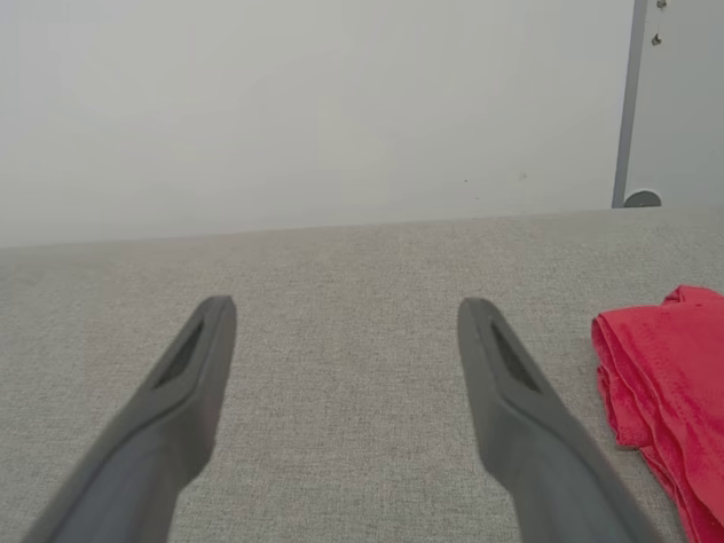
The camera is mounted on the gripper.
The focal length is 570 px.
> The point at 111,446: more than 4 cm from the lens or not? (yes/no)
Yes
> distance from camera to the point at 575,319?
33.2 cm
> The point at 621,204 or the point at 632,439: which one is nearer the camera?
The point at 632,439
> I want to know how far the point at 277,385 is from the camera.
30.9 cm
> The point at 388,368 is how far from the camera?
31.1 cm
